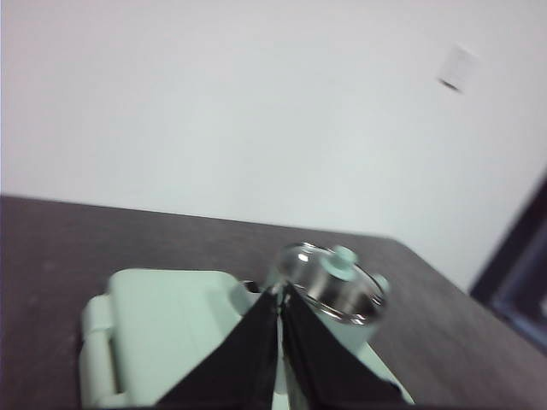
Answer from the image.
Question: Is pixel (149, 379) less than 0.7 metres from the camera?
Answer: Yes

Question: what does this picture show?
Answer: a metal pot with pale green handles and a flat pale green object on a dark surface in front of a white wall, seen from just behind a dark gripper.

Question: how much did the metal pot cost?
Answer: i can't tell its price from a photo.

Question: Out of pixel (131, 284) and pixel (280, 320), which one is the farther away?
Answer: pixel (131, 284)

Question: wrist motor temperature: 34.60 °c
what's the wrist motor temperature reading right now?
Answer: it's reading 34.60 °c.

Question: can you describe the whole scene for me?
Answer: a shiny metal pot with a pale green knob and handles sits near a flat, pale green object with rounded corners, all on a dark surface. behind them is a plain white wall with a small pale rectangle on it at the upper right. dark gripper parts poke in from the bottom, and much of the view is blurry.

Question: Estimate the distance between the camera and the lid at (333, 274). In metres, please.
Answer: 0.491

